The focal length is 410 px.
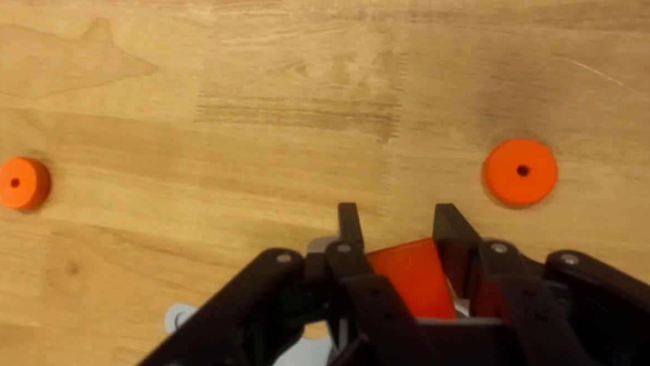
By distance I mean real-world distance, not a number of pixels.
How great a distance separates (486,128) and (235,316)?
7.77 inches

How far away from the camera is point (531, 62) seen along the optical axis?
0.783 ft

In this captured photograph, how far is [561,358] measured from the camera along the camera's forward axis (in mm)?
74

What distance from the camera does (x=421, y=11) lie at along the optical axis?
25.2cm

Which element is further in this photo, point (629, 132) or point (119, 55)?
point (119, 55)

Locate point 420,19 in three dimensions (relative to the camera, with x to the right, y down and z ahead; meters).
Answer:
(0.059, -0.101, 0.252)

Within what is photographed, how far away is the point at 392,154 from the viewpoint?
0.819ft

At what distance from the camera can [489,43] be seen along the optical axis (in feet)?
0.80

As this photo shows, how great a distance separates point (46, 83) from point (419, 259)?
29.9 centimetres

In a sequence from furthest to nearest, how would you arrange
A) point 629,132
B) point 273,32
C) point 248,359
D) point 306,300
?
point 273,32, point 629,132, point 306,300, point 248,359

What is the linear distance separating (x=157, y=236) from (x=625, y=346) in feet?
0.83

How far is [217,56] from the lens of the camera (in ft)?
0.90

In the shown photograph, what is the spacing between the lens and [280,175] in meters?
0.26

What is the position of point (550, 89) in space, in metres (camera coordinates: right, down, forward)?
(0.131, -0.054, 0.236)

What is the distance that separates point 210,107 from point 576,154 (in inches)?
8.92

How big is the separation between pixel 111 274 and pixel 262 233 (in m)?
0.11

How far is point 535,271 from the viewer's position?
12.1 centimetres

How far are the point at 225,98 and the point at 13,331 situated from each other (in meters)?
0.23

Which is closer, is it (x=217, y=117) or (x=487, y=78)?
(x=487, y=78)

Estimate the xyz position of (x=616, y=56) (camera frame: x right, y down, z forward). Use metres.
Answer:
(0.165, -0.072, 0.231)

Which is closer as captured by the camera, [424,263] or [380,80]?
[424,263]

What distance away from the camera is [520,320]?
88 millimetres

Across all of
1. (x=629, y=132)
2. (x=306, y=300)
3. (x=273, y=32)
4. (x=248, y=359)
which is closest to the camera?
(x=248, y=359)
